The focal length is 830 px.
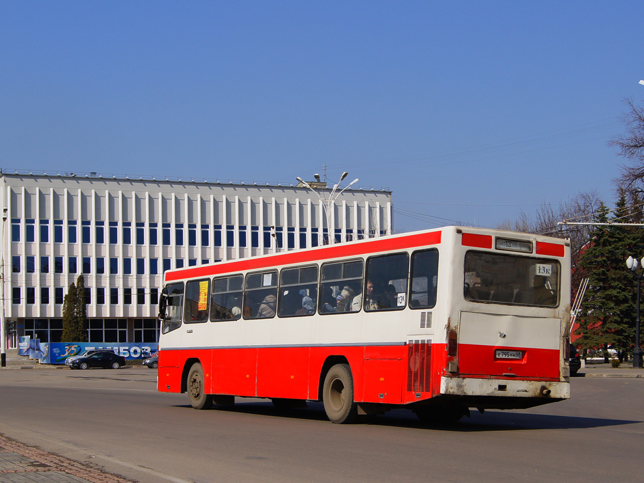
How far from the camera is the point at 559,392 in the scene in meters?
13.2

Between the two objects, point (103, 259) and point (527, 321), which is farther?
point (103, 259)

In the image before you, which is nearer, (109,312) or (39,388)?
(39,388)

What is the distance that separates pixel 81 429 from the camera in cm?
1350

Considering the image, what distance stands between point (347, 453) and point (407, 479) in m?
2.07

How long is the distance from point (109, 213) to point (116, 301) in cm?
839

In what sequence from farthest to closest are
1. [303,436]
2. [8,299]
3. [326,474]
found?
[8,299] > [303,436] > [326,474]

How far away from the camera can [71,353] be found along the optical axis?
64603mm

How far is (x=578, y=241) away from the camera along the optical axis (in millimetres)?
67980

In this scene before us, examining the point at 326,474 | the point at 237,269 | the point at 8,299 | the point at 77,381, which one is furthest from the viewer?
the point at 8,299

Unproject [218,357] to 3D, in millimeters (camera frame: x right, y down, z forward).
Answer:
(-2232, 2491, 17867)

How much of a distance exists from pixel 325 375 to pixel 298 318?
1.27m

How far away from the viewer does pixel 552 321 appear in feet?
44.1

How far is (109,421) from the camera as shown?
15.1 metres

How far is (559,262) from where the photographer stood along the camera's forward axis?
539 inches

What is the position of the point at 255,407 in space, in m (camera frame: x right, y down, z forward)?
(-1.59, 3.96, 19.85)

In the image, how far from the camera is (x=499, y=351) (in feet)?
42.1

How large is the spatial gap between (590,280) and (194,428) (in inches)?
1627

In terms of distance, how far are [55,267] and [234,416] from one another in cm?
6349

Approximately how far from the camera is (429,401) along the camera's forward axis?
41.7 ft

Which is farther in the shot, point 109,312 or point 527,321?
point 109,312

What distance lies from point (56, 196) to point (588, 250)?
48.1 metres

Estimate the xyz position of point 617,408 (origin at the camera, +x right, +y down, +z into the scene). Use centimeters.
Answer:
(680, 384, 1932)
